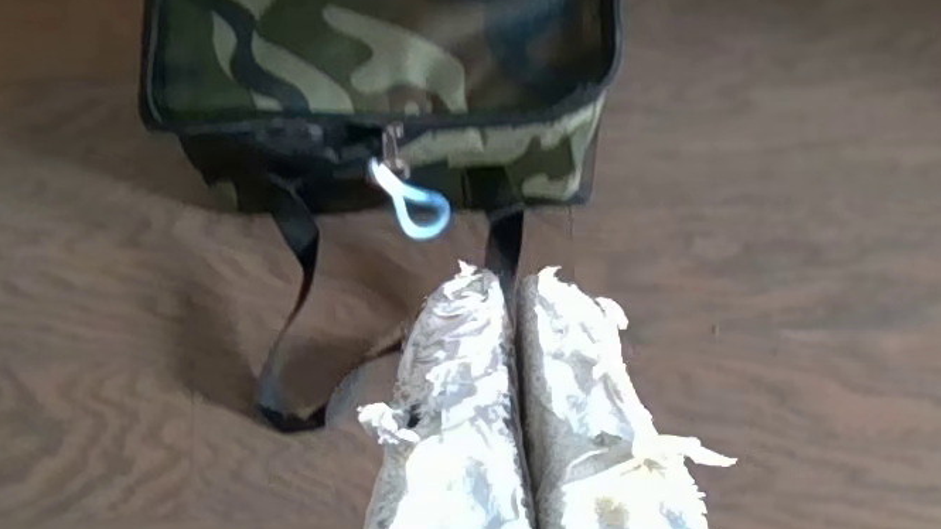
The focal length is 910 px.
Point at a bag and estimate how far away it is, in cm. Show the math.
Pixel: (385, 23)
Edges: (187, 158), (597, 136)
Span in pixels = √((597 - 187)² + (158 - 136)²) = 411 px
Actual span ≈ 27.9 cm
Distance = focal length × actual span / span in pixels = 910 × 27.9 / 411 = 61.8 cm
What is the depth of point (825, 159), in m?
0.710
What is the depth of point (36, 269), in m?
0.755
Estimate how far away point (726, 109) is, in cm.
73.0
